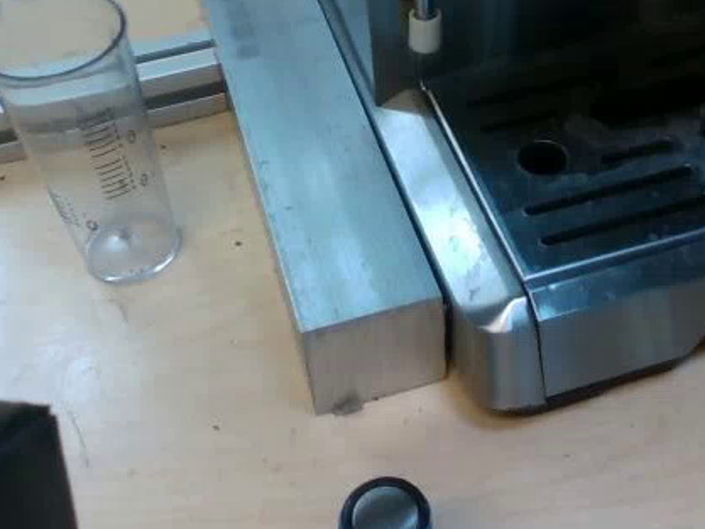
Question: From where this photo was taken, how far away is the metal bar @ (310, 169)?
Answer: 400 mm

Question: Straight-line distance, pixel (487, 210) to the metal bar @ (310, 169)?
Answer: 75 mm

Question: Is pixel (489, 21) located more distant from the camera compared to pixel (389, 507)?
Answer: Yes

Question: Looking at this photo, what's the depth of pixel (54, 134)?
Answer: 372 mm

Question: Depth to pixel (619, 511), please.
Answer: 351 mm

Question: From pixel (54, 134), how far is pixel (203, 443)?
Answer: 124 mm

